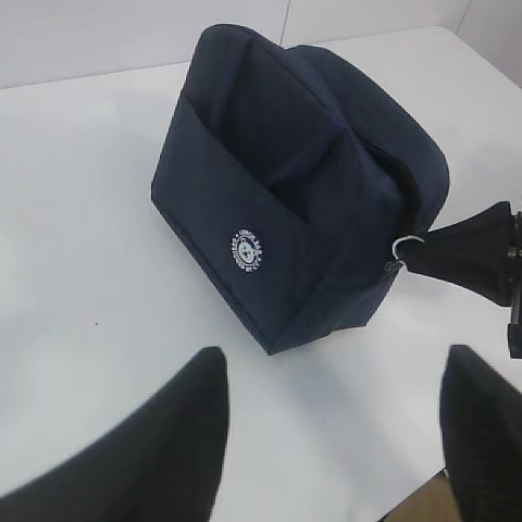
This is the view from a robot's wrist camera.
- jaw tips to the bag near (293, 196) forward along the gripper's axis: 27.4 cm
- the bag near (293, 196) lateral offset from jaws: 2.8 cm left
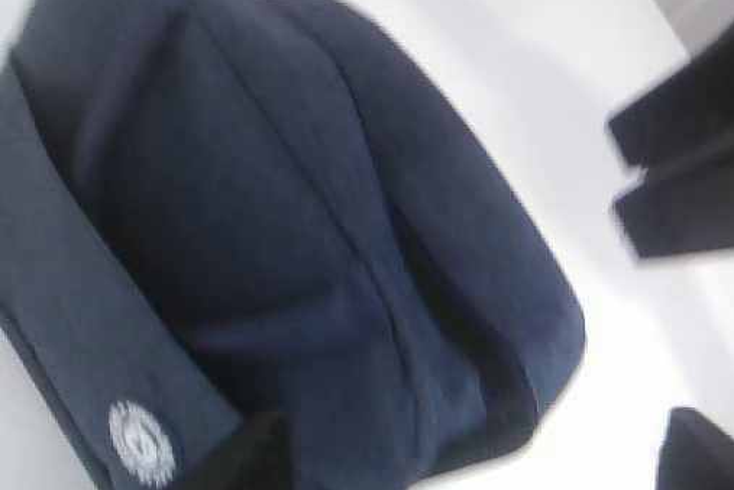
- jaw tips to the round white logo near (142, 442) forward along the gripper's axis: 12.2 cm
- the round white logo near (142, 442) lateral offset from jaws: 12.1 cm left
